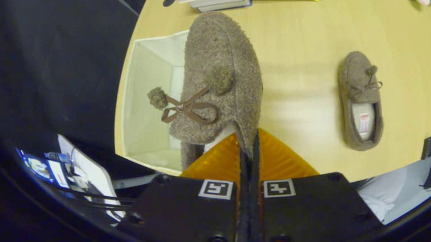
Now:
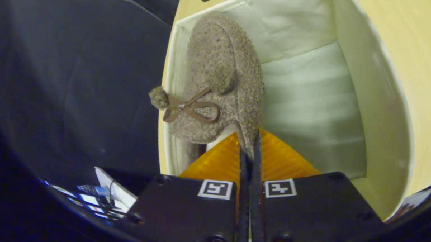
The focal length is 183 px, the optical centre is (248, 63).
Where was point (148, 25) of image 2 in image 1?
[120, 12]
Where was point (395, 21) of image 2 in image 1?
[286, 53]
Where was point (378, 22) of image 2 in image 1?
[271, 52]
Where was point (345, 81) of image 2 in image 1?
hidden
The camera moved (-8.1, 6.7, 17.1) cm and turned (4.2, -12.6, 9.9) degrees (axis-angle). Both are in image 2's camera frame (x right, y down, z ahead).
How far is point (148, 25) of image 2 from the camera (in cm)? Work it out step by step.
Same point in image 1: (120, 12)
Lens distortion: too large to triangulate
Depth ≈ 75.1 cm
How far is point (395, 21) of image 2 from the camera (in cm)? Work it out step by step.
Same point in image 1: (286, 53)
Lens distortion: too large to triangulate
Depth ≈ 24.4 cm
